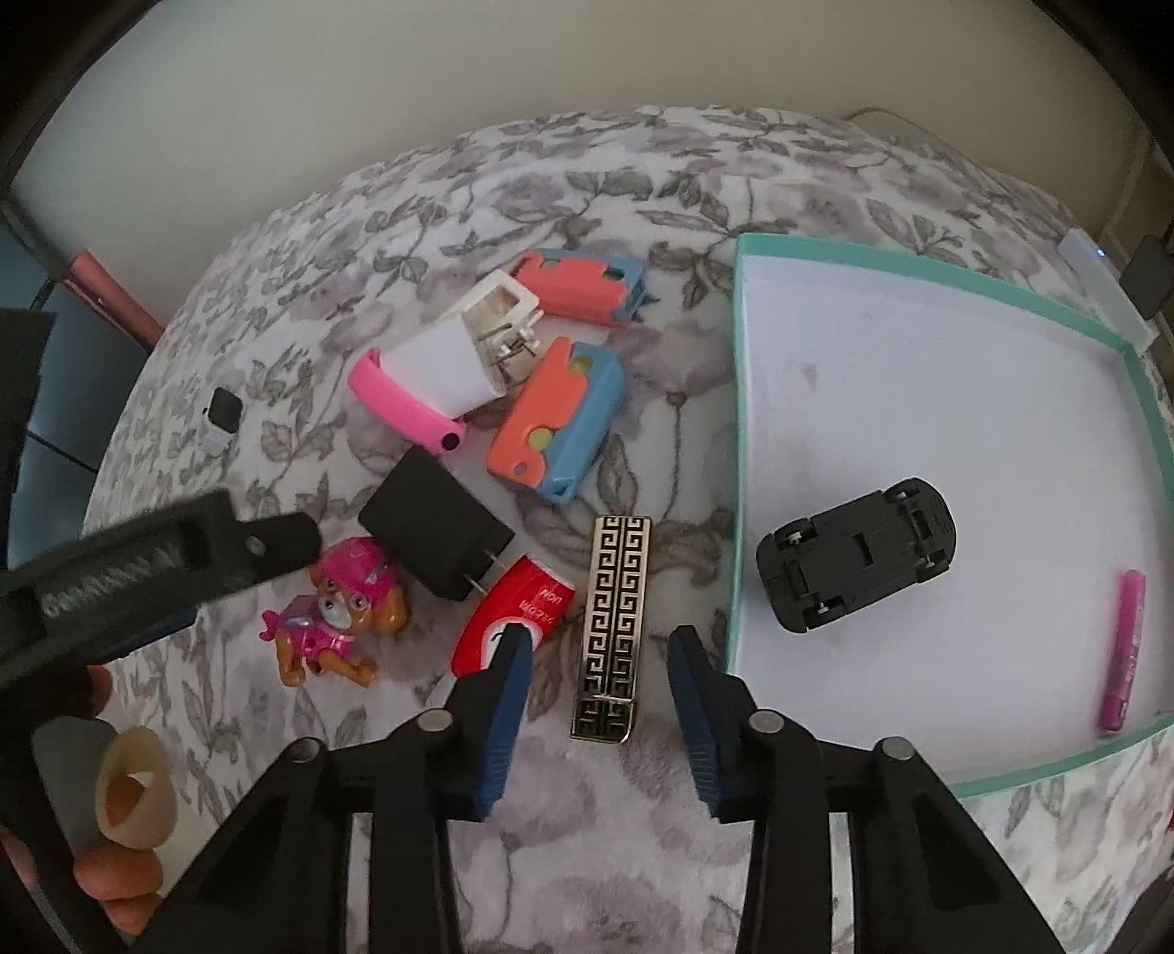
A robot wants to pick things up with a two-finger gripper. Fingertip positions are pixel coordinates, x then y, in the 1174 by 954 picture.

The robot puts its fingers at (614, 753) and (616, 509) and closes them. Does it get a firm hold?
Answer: Yes

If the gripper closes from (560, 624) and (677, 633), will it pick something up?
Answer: Yes

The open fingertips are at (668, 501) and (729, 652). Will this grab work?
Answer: No

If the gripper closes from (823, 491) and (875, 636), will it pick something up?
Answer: Yes

